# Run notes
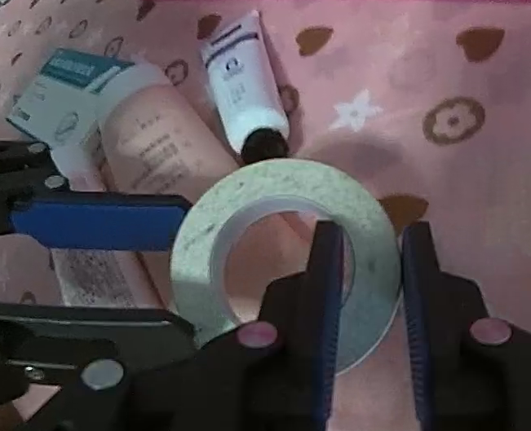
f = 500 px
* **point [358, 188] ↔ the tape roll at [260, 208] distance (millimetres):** 26
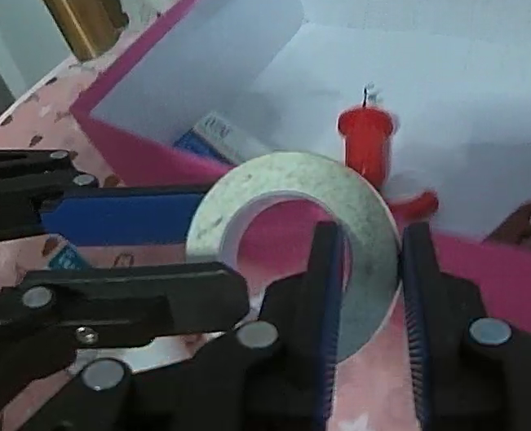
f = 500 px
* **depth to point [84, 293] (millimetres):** 109
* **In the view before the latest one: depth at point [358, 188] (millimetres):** 126
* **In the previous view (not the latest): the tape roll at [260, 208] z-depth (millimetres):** 133
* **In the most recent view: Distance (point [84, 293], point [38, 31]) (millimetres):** 1212
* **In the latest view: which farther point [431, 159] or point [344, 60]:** point [344, 60]
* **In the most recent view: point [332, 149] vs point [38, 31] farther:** point [38, 31]
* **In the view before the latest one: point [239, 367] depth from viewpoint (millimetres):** 78
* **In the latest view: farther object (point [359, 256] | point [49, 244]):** point [49, 244]
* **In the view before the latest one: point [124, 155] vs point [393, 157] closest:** point [393, 157]
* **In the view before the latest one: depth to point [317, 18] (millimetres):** 223
